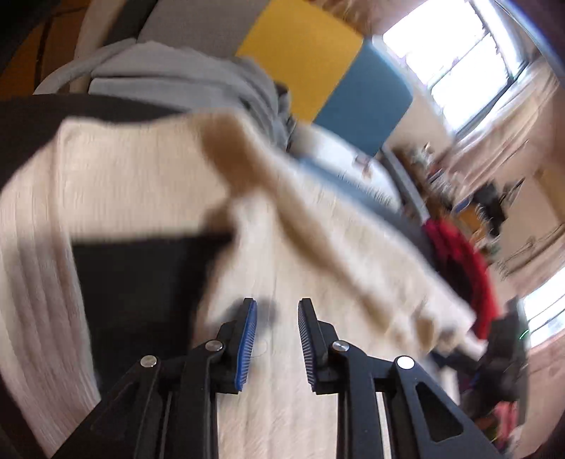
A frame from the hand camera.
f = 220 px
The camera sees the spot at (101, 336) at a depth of 9.0 centimetres.
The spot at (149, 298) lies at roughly 12.0 centimetres from the camera.
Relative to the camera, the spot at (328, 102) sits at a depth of 66.8 centimetres.
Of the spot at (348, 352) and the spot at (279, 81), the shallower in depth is the spot at (348, 352).
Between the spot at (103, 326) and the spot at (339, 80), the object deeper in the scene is the spot at (339, 80).
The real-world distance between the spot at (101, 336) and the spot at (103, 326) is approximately 0.7 centimetres.
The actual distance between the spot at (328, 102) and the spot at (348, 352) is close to 84.5 centimetres.
